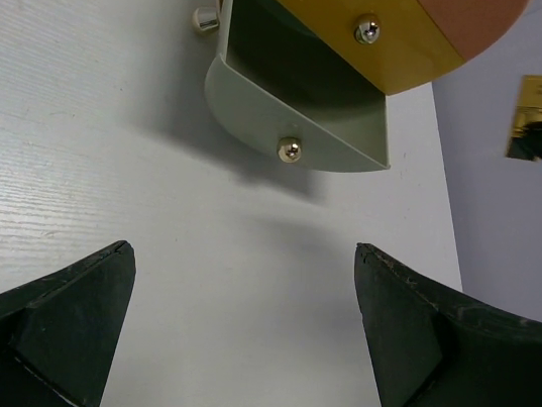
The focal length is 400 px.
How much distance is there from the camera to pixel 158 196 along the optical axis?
0.311m

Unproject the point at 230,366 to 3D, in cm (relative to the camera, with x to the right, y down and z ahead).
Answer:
(-3.4, 13.6, 32.8)

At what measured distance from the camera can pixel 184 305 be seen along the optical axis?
1.011 ft

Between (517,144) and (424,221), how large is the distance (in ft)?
1.293

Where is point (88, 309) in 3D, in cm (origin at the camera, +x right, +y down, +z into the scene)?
(-5.1, 2.9, 10.7)

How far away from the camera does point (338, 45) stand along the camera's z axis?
348 millimetres

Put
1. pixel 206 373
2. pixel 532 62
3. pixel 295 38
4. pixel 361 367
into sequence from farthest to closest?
1. pixel 532 62
2. pixel 361 367
3. pixel 295 38
4. pixel 206 373

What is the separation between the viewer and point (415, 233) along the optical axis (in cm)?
62.5

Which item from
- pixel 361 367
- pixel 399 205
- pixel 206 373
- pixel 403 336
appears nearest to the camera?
pixel 403 336

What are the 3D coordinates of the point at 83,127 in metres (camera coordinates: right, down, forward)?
(-0.134, -0.054, 0.277)

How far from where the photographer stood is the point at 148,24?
1.098ft

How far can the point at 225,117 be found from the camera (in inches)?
12.52

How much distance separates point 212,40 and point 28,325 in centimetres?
35.8

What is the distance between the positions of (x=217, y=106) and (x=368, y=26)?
0.449 ft

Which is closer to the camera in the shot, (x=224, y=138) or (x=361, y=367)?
(x=224, y=138)

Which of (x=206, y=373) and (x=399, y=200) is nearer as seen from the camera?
(x=206, y=373)

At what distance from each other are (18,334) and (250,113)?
0.832 feet

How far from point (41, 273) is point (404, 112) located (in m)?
0.615

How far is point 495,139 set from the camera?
0.775m

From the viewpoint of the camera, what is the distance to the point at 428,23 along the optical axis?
0.325 m

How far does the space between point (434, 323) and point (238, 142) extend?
0.322 metres

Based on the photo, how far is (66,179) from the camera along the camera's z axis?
262 millimetres

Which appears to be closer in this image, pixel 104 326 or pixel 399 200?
pixel 104 326
